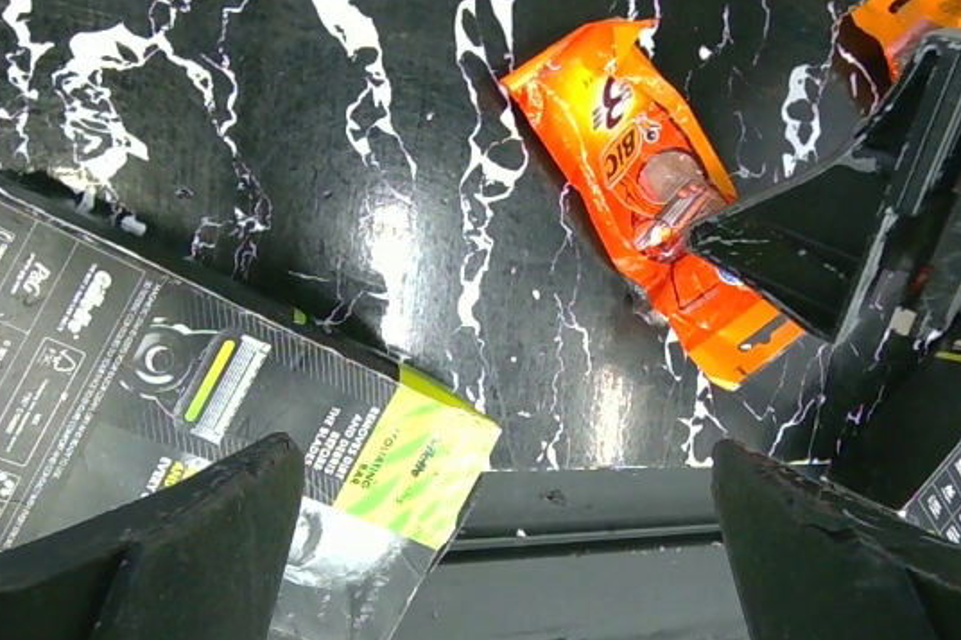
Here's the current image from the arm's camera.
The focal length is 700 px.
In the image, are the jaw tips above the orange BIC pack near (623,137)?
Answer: No.
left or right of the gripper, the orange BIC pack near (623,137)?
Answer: Right.
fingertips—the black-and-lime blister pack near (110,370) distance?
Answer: About 13.0 cm.
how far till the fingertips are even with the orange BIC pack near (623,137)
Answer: About 17.9 cm.
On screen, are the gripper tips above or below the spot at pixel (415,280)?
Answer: Below.
